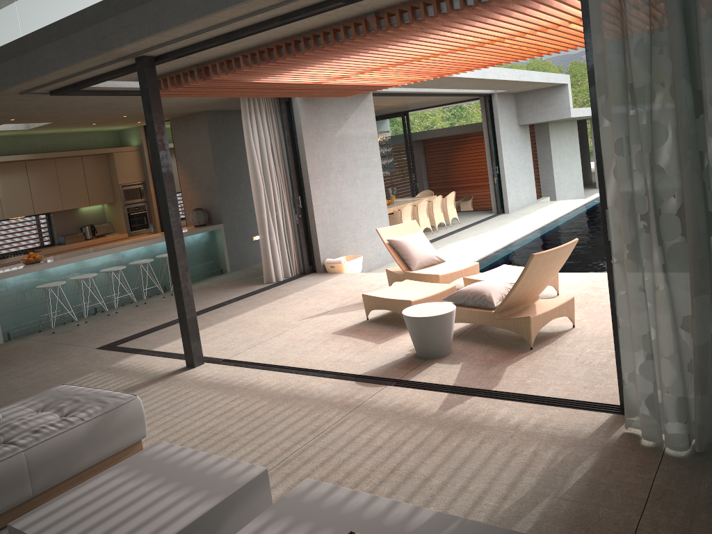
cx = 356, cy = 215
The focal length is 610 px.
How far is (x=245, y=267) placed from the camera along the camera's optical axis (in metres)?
11.6

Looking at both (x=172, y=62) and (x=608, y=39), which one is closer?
(x=608, y=39)

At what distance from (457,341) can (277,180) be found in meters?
5.02

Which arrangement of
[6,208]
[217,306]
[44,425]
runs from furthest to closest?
[6,208], [217,306], [44,425]

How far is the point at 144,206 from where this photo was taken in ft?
40.2

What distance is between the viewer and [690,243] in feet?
10.2

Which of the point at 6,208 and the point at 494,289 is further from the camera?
the point at 6,208

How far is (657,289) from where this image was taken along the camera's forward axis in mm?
3236

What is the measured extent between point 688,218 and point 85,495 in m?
3.39

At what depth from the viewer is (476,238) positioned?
1323 centimetres

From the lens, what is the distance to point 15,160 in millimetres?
10398

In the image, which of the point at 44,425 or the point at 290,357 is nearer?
the point at 44,425

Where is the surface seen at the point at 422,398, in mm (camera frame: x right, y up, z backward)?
(478, -1320, -4424)

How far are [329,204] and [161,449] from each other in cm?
689

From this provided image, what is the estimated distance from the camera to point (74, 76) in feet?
19.7

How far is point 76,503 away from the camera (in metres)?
3.11

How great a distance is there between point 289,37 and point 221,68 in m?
0.91

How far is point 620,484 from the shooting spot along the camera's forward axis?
305cm

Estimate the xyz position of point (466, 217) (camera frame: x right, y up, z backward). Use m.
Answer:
(3.06, -0.05, -16.96)

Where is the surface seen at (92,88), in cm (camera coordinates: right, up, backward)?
(-300, 144, -700)

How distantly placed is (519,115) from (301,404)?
1458cm

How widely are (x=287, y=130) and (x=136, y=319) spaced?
12.0ft

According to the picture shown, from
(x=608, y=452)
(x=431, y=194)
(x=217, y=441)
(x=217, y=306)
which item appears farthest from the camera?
(x=431, y=194)
